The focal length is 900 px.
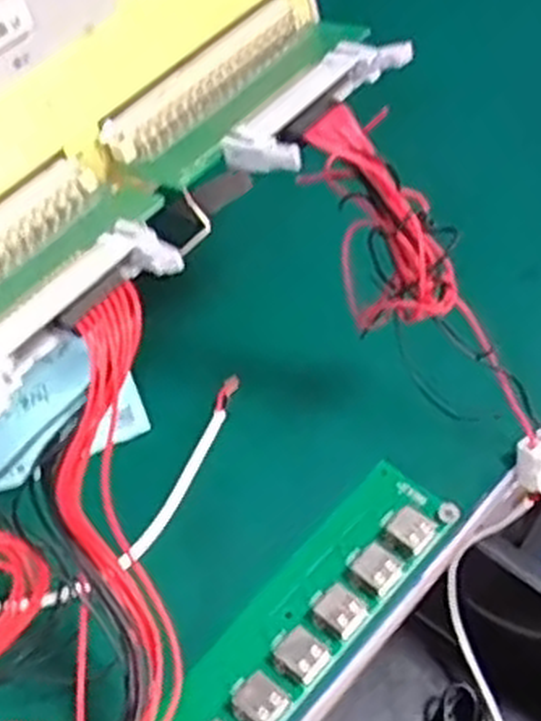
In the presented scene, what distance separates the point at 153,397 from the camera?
0.37 meters

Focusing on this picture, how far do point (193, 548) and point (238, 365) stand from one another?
3.44 inches

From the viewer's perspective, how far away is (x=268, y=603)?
0.31 meters

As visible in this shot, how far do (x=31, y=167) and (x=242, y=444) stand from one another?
13.3 cm

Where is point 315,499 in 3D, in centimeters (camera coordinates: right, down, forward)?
(1.7, 5.3, 33.8)

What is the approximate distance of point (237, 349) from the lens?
1.267 ft

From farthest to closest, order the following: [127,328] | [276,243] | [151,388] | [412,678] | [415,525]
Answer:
1. [412,678]
2. [276,243]
3. [151,388]
4. [415,525]
5. [127,328]

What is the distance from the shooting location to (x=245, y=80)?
1.040ft

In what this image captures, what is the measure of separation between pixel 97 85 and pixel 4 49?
1.35 inches

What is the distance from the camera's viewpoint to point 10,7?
0.26 meters

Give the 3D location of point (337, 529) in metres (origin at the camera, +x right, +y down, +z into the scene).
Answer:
(0.025, 0.062, 0.328)

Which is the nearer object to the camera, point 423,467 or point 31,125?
point 31,125

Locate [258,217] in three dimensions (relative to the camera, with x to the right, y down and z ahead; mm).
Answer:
(-6, -67, 436)

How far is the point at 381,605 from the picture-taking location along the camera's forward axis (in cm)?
30.5

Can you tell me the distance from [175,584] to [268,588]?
1.30 inches

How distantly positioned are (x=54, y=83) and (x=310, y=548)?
0.578 ft

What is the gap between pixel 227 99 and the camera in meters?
0.31

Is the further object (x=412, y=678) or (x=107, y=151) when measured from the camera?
(x=412, y=678)

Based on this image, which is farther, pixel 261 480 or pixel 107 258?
pixel 261 480

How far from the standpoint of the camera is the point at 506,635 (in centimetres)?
47.4

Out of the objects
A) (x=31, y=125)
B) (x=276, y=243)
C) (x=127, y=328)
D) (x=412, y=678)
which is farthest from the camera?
(x=412, y=678)

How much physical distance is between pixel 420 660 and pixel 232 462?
0.681 feet

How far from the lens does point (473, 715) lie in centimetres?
45.4
